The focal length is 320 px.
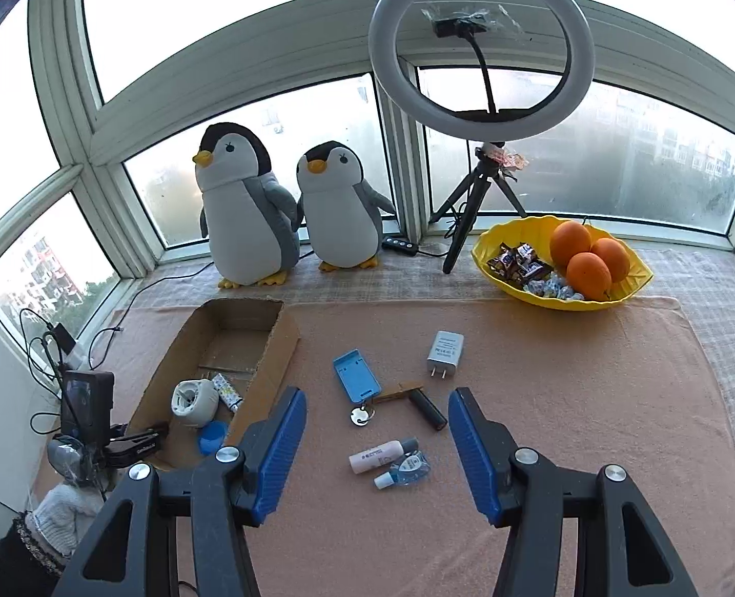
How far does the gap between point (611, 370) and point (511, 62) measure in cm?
45.1

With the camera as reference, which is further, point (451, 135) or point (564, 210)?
point (564, 210)

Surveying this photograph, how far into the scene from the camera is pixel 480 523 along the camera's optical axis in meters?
0.228

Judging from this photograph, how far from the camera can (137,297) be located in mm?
647

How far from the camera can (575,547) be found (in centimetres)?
17.9

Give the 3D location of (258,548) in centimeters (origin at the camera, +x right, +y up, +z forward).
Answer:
(-11.6, -25.6, 23.8)

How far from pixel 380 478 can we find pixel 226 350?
30.2cm

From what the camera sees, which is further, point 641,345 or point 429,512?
point 641,345

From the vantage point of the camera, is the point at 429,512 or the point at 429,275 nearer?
the point at 429,512

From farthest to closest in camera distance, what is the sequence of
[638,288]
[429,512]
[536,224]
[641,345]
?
[536,224] → [638,288] → [641,345] → [429,512]

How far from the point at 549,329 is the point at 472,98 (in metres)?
0.375

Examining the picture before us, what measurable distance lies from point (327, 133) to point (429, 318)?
0.361 m

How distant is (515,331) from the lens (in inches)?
15.20

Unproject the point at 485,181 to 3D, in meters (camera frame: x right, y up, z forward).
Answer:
(0.171, 0.173, 0.419)

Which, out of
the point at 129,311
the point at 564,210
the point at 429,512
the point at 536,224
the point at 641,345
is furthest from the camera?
the point at 129,311

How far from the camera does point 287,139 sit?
514 millimetres

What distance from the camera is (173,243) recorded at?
0.738 meters

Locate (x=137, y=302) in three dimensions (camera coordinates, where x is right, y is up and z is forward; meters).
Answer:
(-0.567, -0.002, 0.630)

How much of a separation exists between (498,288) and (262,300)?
344mm

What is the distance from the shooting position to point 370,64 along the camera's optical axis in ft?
1.257

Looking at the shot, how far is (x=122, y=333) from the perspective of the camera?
0.552 m

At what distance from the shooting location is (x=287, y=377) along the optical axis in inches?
15.79

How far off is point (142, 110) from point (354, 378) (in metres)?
0.629
